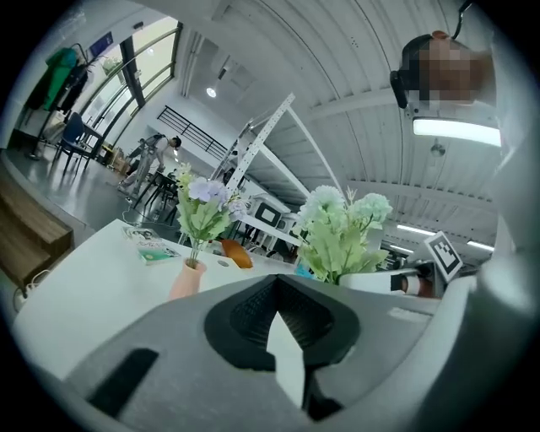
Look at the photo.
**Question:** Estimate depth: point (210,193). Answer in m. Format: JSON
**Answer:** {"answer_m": 0.210}

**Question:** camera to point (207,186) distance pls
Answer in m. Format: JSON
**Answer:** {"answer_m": 0.207}

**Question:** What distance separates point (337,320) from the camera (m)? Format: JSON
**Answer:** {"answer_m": 0.049}

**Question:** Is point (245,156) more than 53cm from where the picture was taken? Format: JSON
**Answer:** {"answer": true}

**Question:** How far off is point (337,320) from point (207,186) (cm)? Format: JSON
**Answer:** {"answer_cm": 24.1}

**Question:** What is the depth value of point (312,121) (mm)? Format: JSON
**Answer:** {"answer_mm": 1707}

